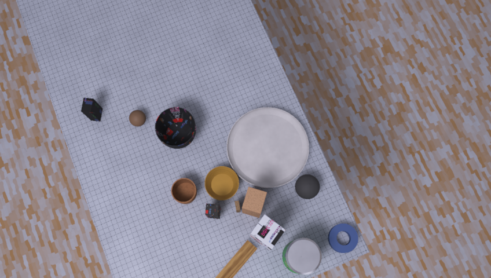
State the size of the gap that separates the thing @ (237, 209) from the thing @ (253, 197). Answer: ~0.4 centimetres
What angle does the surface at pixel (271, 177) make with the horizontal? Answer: ~0 degrees
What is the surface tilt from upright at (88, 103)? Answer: ~90 degrees
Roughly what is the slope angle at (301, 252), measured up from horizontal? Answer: ~0 degrees
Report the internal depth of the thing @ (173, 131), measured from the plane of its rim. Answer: ~7.2 centimetres
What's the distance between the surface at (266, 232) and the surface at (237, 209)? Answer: ~11.4 centimetres
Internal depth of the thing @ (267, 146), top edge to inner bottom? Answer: ~1.4 centimetres
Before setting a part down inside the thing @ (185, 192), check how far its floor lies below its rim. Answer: ~4.3 centimetres
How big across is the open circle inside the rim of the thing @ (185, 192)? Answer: ~5.2 centimetres
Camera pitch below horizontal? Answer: ~76 degrees
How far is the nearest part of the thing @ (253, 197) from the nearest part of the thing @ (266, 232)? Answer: ~0.8 centimetres
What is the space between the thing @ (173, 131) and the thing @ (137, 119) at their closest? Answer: ~4.4 centimetres
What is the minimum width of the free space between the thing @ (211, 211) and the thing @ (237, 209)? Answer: ~3.4 centimetres
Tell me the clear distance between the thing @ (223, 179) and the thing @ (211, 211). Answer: ~1.6 centimetres
